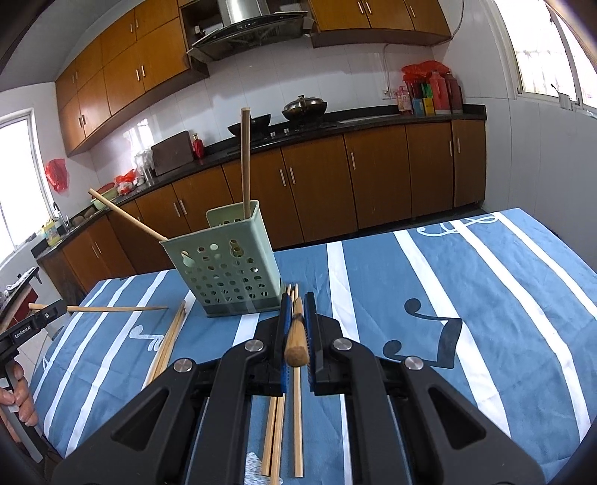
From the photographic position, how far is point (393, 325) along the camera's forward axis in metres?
0.244

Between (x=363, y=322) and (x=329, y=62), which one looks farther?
(x=329, y=62)

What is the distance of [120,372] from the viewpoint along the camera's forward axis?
235 millimetres

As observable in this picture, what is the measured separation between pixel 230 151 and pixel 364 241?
125.9 cm

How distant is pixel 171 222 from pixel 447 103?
2.232m

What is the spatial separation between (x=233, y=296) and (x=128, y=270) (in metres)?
1.890

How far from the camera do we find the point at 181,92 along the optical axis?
1486 millimetres

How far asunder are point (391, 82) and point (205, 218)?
72.91 inches

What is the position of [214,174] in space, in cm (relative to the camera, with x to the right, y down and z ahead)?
(-51.8, -42.0, 132.2)

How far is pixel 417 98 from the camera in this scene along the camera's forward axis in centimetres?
142.3

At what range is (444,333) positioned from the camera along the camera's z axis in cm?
20.8

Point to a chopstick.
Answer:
(296, 335)

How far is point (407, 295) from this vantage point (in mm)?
278

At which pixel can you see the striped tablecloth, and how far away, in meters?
(484, 299), 0.224 meters

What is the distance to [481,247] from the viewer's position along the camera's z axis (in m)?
0.306

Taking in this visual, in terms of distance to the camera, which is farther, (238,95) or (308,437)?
(238,95)

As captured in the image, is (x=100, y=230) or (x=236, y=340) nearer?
(x=236, y=340)

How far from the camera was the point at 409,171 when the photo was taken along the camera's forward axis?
133.1 centimetres

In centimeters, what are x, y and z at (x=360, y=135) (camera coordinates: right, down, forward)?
(36.8, -63.3, 123.3)
